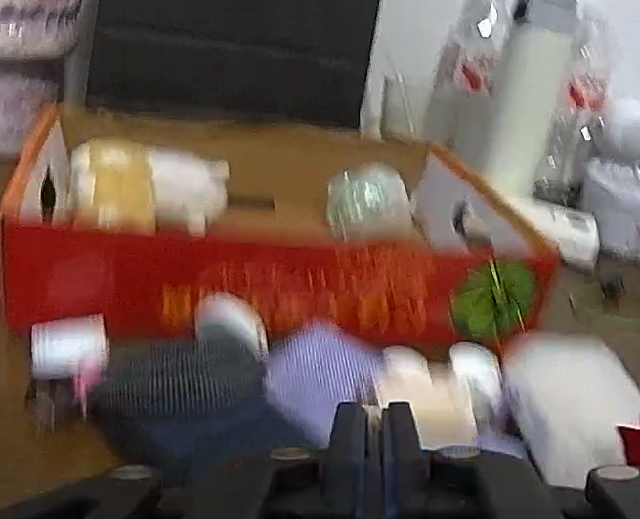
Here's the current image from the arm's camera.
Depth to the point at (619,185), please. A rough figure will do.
Approximately 26 inches
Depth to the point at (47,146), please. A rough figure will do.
Approximately 19 inches
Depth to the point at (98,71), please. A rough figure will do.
Approximately 24 inches
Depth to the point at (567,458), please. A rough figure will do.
Approximately 13 inches
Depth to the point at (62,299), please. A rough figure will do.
Approximately 15 inches
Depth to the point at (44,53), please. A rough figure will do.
Approximately 24 inches
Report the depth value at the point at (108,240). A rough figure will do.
Approximately 14 inches
